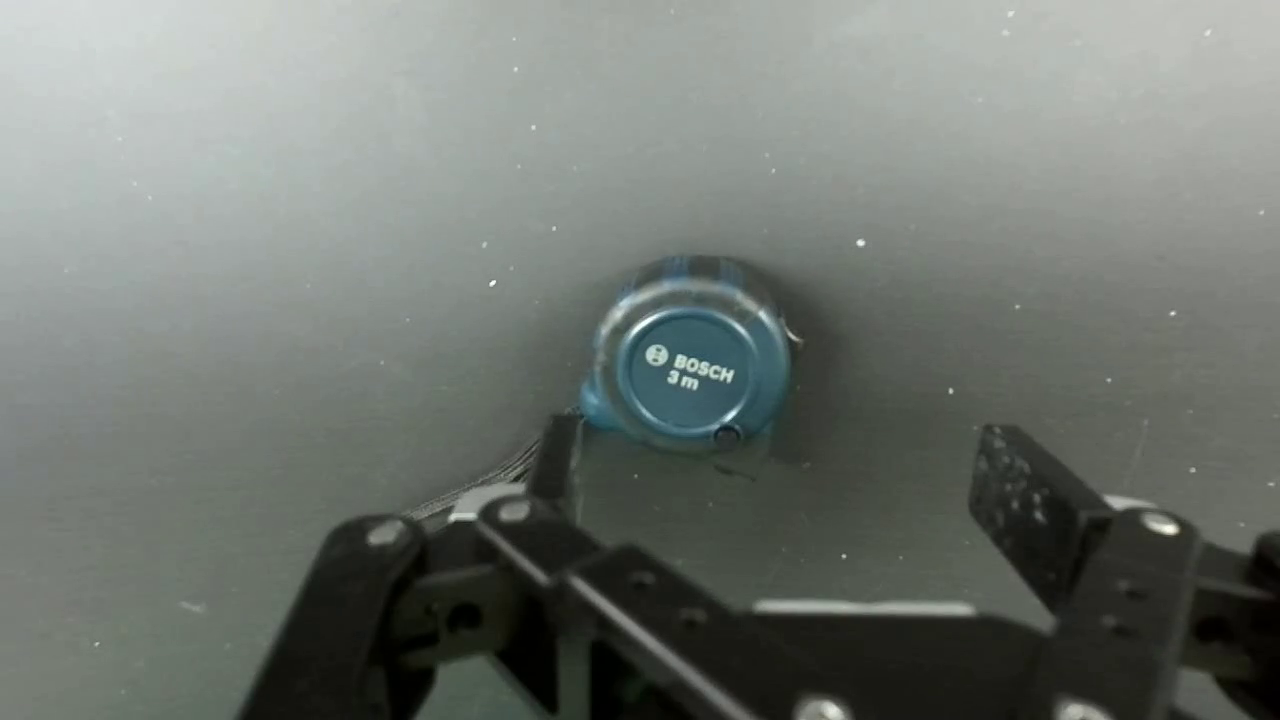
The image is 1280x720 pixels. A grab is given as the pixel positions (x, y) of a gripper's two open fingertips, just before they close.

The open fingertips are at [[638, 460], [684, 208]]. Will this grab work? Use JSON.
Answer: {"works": true}

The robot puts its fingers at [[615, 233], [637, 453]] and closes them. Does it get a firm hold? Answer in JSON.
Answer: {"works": true}

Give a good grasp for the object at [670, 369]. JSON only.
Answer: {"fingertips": [[568, 331], [814, 356]]}

